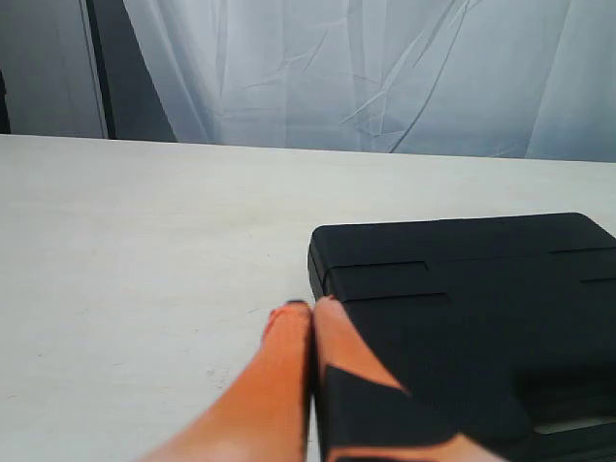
Operator: What depth does the camera see the point at (x=507, y=204) at? [inches] No need to be exact. Answer in a sentence.
Robot: I'd estimate 23 inches.
Operator: Estimate the distance between the camera and the point at (x=32, y=40). [inches] No need to be exact. Tell me briefly.
Robot: Approximately 27 inches.
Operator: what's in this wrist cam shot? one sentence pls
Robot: A blurry orange gripper in the foreground, with a black blocky object on a pale tabletop and a translucent sheet behind it.
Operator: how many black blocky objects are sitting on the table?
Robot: There is one black blocky object on the table.
Operator: distance from the point at pixel (x=109, y=66) to the point at (x=449, y=205)? [inches] No need to be exact. Tell me briefly.
Robot: Best guess: 21 inches.
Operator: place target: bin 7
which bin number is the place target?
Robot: Bin 7
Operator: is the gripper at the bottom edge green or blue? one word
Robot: Orange
Operator: Tell me the distance between the point at (x=149, y=401) and the point at (x=507, y=204). [inches] No need to be exact. Tell me briefly.
Robot: Close to 18 inches.
